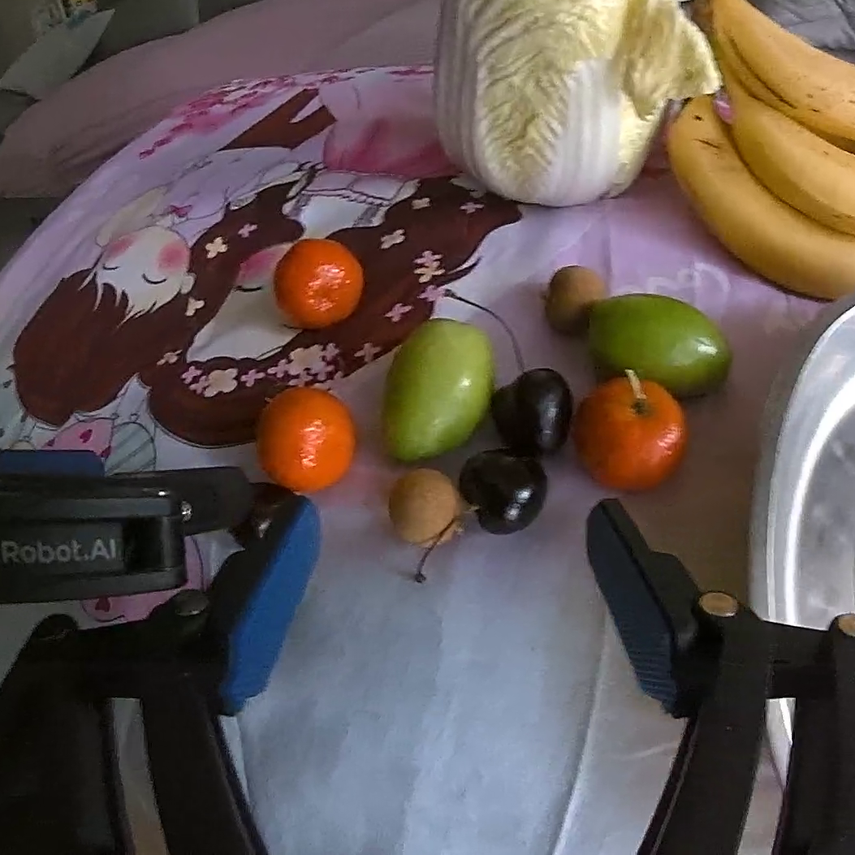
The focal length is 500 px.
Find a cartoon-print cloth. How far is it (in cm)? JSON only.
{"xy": [472, 710], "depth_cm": 12.4}
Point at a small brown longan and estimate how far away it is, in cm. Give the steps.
Location: (576, 288)
Opposite edges: (553, 328), (589, 269)
Span in pixels = sqrt((589 - 553)^2 + (328 - 269)^2) = 69 px
Real span ≈ 2.8 cm
Depth = focal length * real span / span in pixels = 500 * 2.8 / 69 = 20.3 cm
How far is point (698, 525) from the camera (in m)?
0.146
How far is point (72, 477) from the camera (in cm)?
8.0
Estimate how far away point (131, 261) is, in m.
0.270
